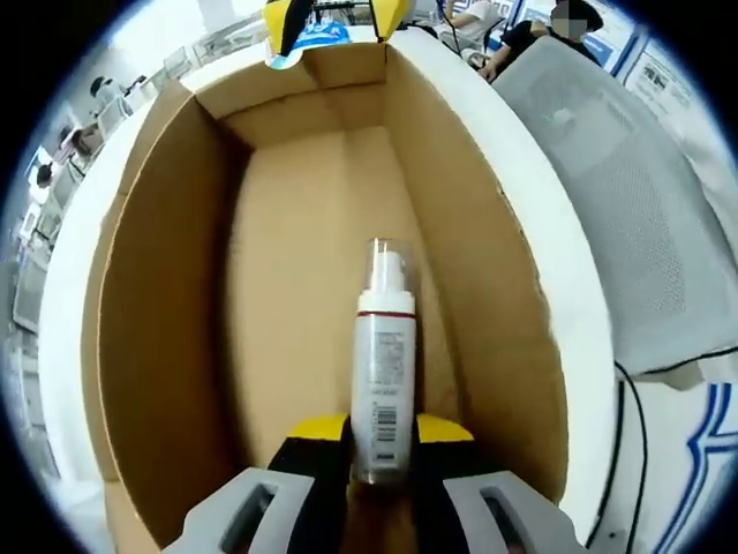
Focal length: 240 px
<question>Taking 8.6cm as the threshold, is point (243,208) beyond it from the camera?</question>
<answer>yes</answer>
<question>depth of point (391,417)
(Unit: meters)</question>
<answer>0.096m or so.</answer>
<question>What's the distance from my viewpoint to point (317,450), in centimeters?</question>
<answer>About 7.1cm.</answer>
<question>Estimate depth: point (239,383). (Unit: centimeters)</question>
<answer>Close to 12.3cm.</answer>
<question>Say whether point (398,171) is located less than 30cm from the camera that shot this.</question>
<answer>yes</answer>
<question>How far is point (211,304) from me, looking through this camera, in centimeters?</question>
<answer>12.9cm.</answer>
